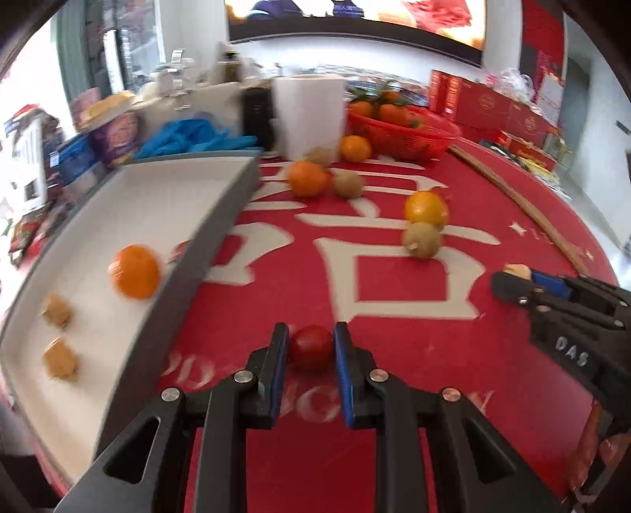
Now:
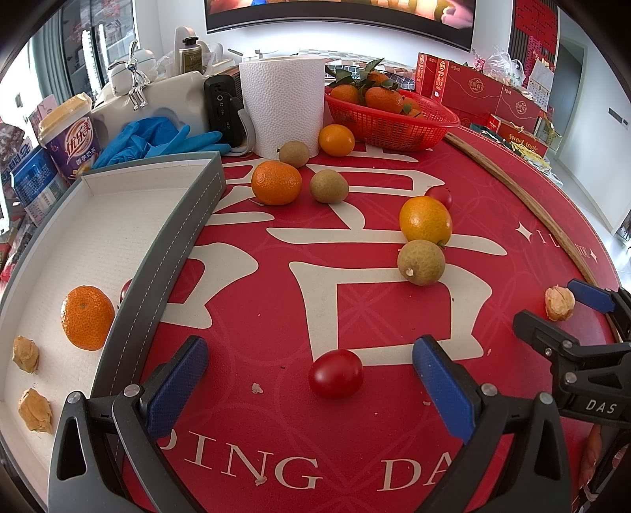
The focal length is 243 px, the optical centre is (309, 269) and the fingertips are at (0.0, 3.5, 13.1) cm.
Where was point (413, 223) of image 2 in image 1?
[416, 211]
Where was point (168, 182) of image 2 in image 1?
[209, 174]
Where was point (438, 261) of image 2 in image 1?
[434, 237]
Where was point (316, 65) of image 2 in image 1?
[339, 85]
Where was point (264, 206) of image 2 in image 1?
[294, 197]
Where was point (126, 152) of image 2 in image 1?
[168, 147]
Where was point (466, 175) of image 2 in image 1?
[467, 181]
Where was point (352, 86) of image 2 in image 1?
[367, 102]
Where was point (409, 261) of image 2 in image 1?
[411, 238]
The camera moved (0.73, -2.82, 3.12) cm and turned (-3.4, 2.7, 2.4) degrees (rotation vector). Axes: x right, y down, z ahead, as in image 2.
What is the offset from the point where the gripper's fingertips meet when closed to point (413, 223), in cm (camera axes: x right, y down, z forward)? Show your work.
In image 1: (416, 211)
Lens distortion: too large to triangulate
Depth ≈ 13.0 cm
Right of the camera ≈ 6.1 cm
Down from the camera ≈ -2.6 cm
Offset = (right, down, depth) − fingertips = (6.1, -2.6, 13.0) − (0.0, 3.5, 13.1) = (6.1, -6.1, -0.1) cm
Between the fingers? no
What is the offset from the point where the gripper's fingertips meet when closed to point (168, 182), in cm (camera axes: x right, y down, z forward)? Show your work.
In image 1: (209, 174)
Lens distortion: too large to triangulate
Depth ≈ 18.0 cm
Right of the camera ≈ -12.6 cm
Down from the camera ≈ -7.7 cm
Offset = (right, down, depth) − fingertips = (-12.6, -7.7, 18.0) − (0.0, 3.5, 13.1) = (-12.6, -11.2, 4.9) cm
Between the fingers? no
